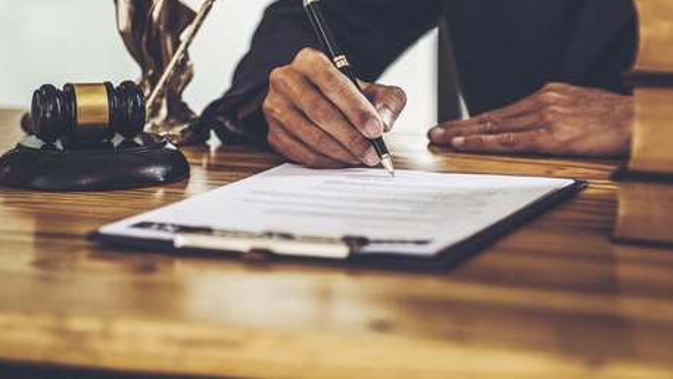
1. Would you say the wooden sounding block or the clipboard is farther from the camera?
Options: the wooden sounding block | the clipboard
the wooden sounding block
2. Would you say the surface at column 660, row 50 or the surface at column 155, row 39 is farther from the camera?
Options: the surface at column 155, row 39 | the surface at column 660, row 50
the surface at column 155, row 39
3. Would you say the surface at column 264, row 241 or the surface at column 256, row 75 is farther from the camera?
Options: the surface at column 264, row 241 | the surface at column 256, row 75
the surface at column 256, row 75
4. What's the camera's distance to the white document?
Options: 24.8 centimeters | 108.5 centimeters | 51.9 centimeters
108.5 centimeters
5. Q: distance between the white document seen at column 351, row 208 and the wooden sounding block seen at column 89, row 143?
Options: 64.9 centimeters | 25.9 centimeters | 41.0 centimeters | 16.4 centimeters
25.9 centimeters
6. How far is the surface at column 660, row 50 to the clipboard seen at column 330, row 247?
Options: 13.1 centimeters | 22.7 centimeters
22.7 centimeters
